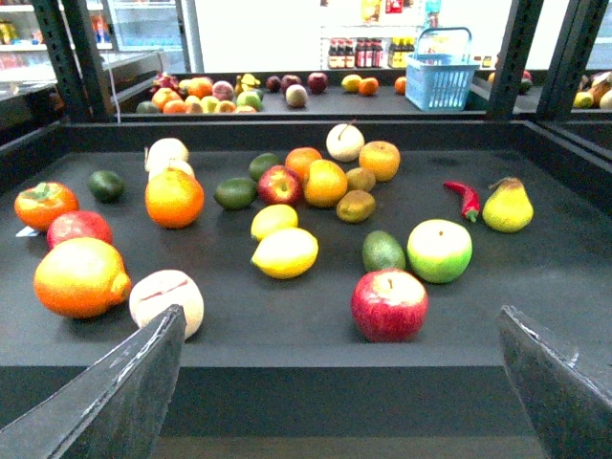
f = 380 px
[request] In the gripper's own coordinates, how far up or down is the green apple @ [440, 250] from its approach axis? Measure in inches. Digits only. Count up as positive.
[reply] -7.8
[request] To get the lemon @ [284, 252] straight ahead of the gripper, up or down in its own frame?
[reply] down
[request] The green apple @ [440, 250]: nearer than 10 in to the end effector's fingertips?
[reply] No.
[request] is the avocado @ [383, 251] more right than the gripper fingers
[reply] Yes.
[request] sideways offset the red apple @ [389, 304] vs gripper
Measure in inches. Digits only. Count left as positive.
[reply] -3.0
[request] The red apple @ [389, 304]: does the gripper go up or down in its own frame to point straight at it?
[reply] down
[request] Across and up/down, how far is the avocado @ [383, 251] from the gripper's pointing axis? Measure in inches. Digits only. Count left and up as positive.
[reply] -3.8, -8.3
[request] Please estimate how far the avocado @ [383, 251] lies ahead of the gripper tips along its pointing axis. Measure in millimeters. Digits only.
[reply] 364
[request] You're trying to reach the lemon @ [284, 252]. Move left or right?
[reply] left
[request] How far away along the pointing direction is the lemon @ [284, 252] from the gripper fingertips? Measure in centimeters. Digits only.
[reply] 35.7
